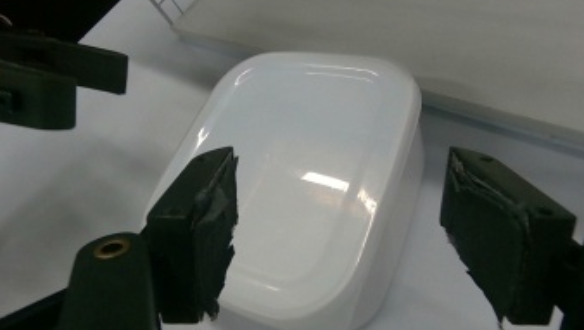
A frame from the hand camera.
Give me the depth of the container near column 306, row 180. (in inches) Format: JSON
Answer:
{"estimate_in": 6}
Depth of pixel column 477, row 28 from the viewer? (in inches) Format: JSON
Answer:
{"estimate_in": 9}
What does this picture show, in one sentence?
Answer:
A robot gripper's dark, worn fingers are positioned around a glossy white container with rounded corners on a light surface.
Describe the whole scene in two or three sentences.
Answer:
A white, rounded rectangular container with a smooth, shiny top sits on a pale surface. Dark gripper fingers with worn, ragged inner pads reach in from the left and right. A light-coloured raised edge or panel runs across the background.
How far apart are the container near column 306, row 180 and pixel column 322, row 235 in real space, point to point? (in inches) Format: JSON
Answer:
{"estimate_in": 1}
